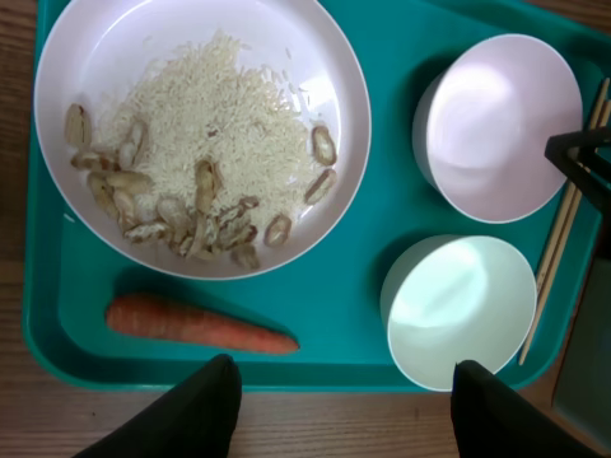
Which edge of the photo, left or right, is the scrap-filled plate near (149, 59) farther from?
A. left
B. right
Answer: B.
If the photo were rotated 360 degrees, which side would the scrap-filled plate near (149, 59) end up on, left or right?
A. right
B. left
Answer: B.
